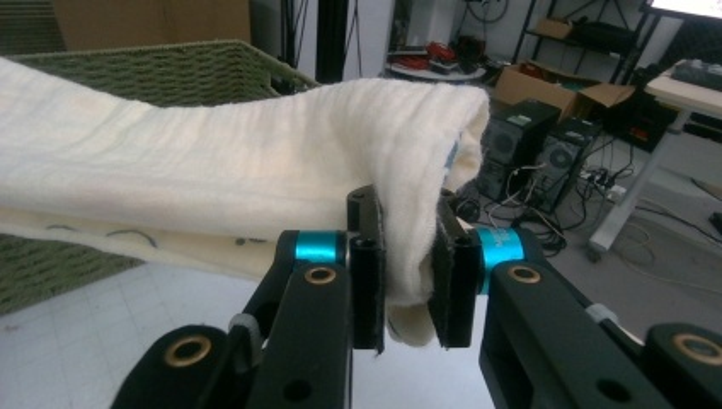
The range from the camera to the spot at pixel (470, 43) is 3011 mm.
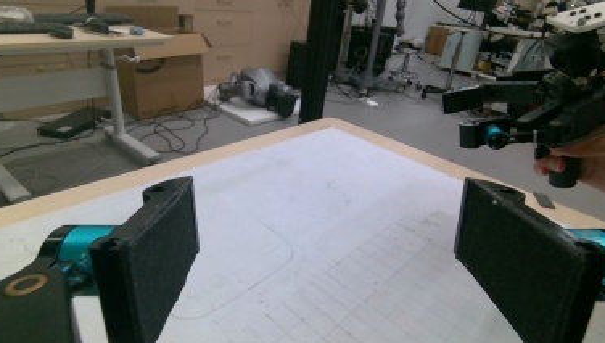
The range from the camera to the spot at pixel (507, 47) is 4539 mm.
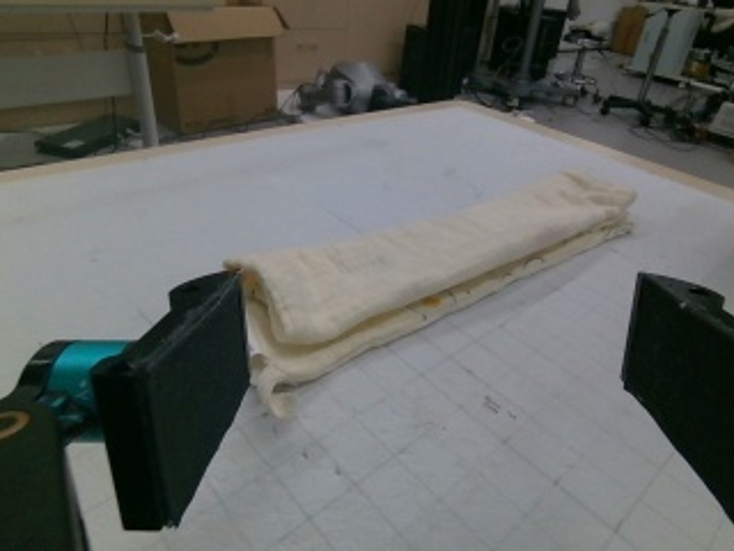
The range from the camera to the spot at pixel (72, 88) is 1675 mm.
